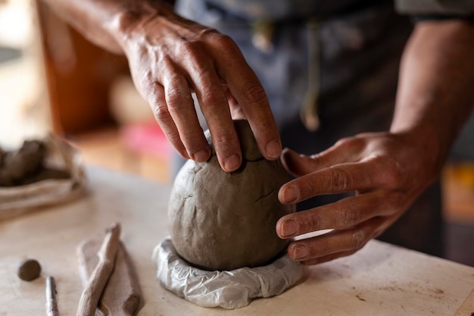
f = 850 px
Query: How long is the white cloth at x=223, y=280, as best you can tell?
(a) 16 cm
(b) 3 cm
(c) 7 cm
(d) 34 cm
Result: (a) 16 cm
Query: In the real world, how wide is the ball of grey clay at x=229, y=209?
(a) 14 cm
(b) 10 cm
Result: (a) 14 cm
